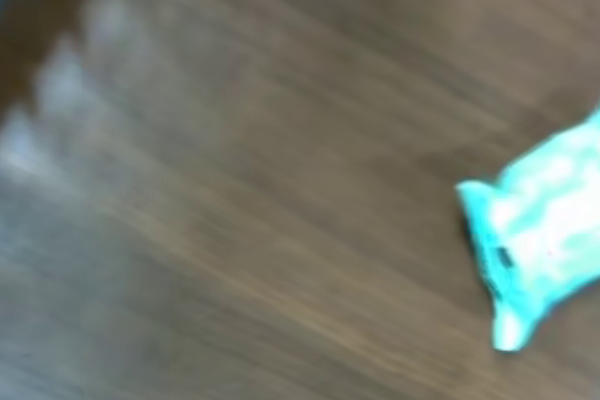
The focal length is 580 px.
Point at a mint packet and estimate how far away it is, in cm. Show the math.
Position in the image: (574, 215)
Edge pixels: (519, 158), (593, 280)
Size in pixels = sqrt((593 - 519)^2 + (280 - 158)^2) = 143 px
Actual size ≈ 6.9 cm
Depth = focal length * actual size / size in pixels = 580 * 6.9 / 143 = 28.0 cm
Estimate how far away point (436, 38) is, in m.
0.29
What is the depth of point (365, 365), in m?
0.27
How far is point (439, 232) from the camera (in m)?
0.29
